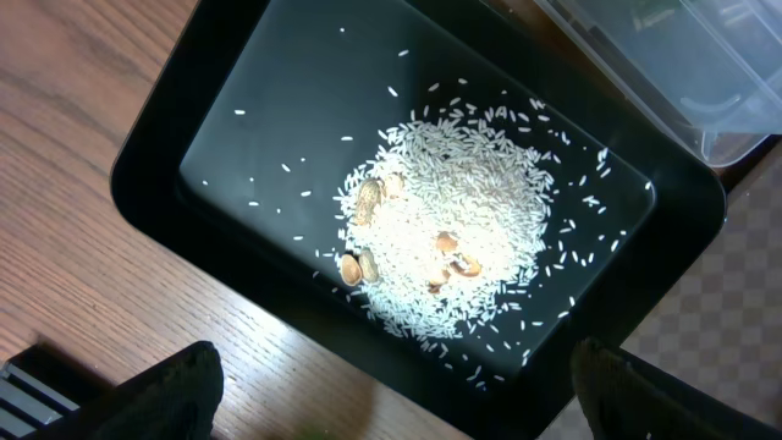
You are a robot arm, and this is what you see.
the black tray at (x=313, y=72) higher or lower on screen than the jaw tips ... higher
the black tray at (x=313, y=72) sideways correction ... left by 45 mm
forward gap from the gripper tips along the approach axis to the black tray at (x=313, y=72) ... 167 mm
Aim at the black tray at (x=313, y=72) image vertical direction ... up
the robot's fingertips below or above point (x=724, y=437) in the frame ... above
